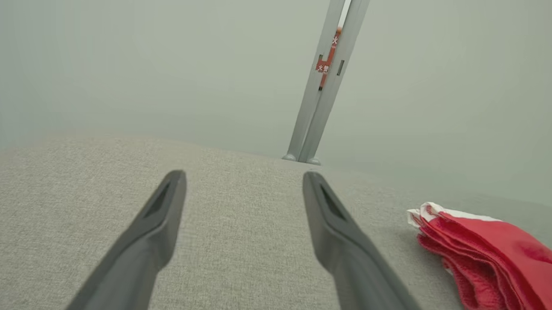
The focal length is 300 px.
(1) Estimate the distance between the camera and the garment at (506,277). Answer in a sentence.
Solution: In this image, the depth of the garment at (506,277) is roughly 25.4cm.
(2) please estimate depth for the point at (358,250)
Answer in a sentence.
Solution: The image puts the point at (358,250) at a depth of 7.5cm.
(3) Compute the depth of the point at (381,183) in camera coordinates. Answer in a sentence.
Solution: In camera coordinates, the point at (381,183) has a depth of 47.7cm.
